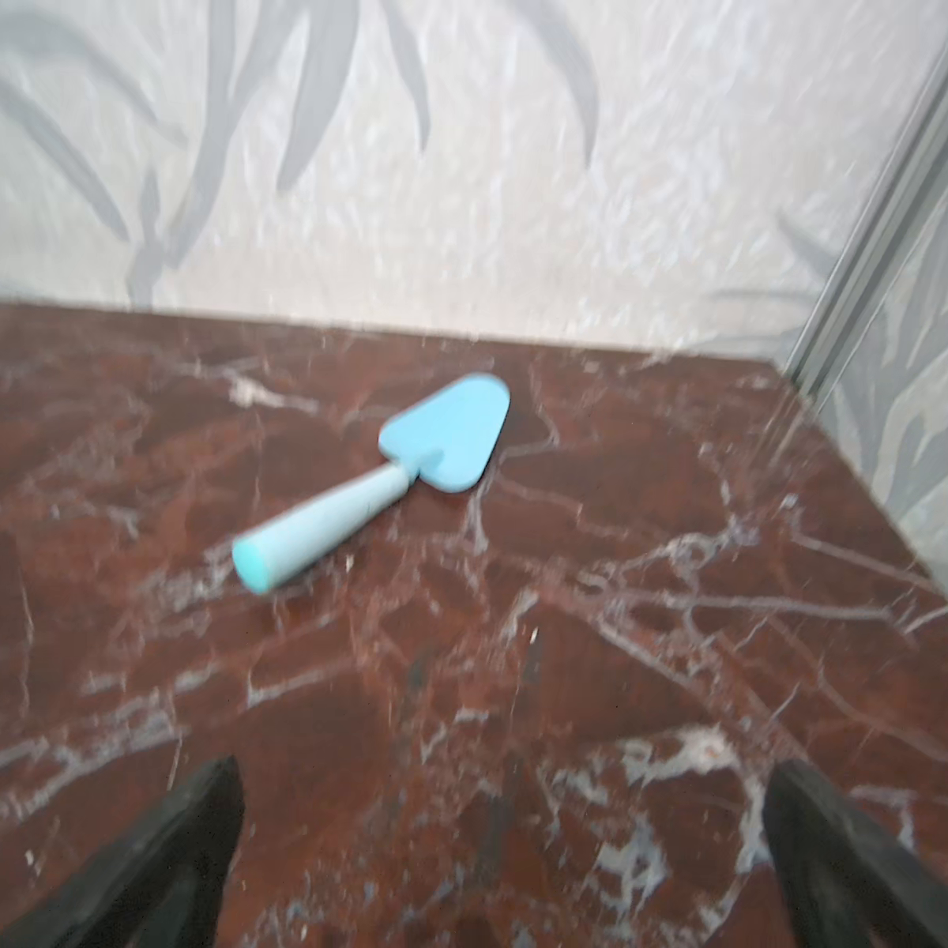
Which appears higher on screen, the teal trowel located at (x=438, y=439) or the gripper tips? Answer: the teal trowel located at (x=438, y=439)
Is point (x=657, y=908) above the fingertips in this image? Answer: no
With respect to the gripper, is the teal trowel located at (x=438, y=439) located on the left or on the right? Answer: left
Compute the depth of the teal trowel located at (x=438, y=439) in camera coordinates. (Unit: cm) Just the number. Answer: 33.6
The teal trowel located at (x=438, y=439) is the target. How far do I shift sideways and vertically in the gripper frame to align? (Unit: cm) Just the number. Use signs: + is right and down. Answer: (-3.2, 4.4)
